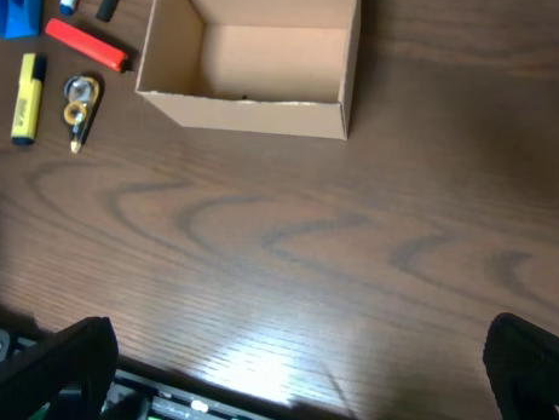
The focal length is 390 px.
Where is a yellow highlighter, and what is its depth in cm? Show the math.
Location: (32, 69)
Endpoints: (21, 145), (35, 53)
Apparent span = √((35 − 21)² + (145 − 53)²) = 93 px
True span ≈ 11.6 cm
Depth = focal length × true span ÷ apparent span = 390 × 11.6 ÷ 93 = 48.6 cm
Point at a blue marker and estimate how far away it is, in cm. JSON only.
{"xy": [67, 4], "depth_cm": 49.0}
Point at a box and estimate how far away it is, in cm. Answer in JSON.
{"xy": [249, 55], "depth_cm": 45.4}
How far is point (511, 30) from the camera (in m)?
0.411
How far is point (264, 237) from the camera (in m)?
0.417
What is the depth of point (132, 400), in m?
0.384
